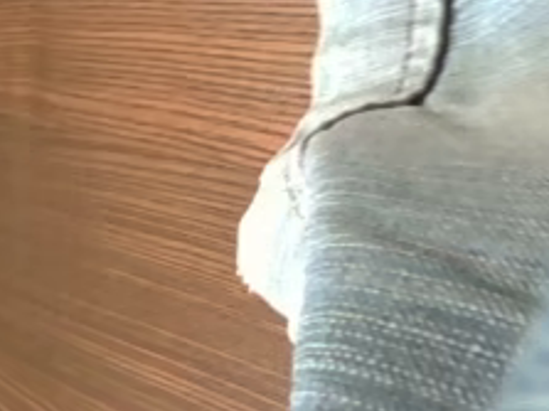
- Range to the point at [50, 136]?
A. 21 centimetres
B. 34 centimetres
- B.
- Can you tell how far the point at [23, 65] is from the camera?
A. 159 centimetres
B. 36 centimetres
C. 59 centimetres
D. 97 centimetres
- B.
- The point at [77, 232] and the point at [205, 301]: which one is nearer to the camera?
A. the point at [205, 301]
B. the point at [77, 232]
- A.
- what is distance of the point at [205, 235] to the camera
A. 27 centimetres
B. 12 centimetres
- A.
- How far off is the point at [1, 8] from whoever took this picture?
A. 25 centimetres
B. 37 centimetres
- B.
